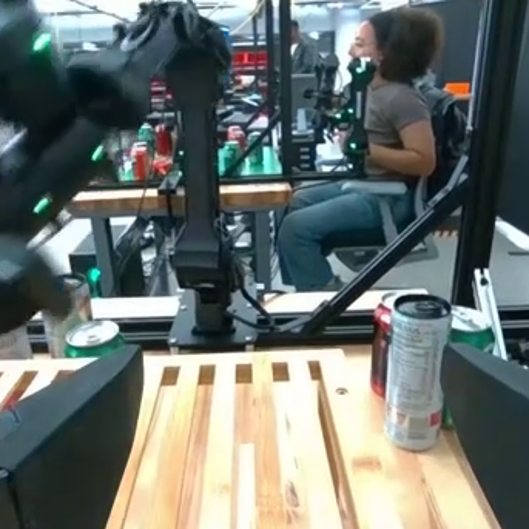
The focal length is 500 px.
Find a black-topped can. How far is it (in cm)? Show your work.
Pixel: (421, 310)
Edge pixels: (411, 449), (422, 296)
Size in the image = √((422 - 411)² + (449 - 296)²) = 153 px
Physical size ≈ 16.2 cm
Distance from the camera = focal length · physical size / size in the image = 500 · 16.2 / 153 = 52.9 cm
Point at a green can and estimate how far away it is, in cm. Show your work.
Pixel: (96, 340)
Edge pixels: (67, 339), (122, 339)
Size in the image = 122 - 67 = 55 px
Physical size ≈ 5.7 cm
Distance from the camera = focal length · physical size / size in the image = 500 · 5.7 / 55 = 51.8 cm
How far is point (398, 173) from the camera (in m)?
1.922
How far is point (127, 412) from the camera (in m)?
0.095
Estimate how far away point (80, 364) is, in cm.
39.3
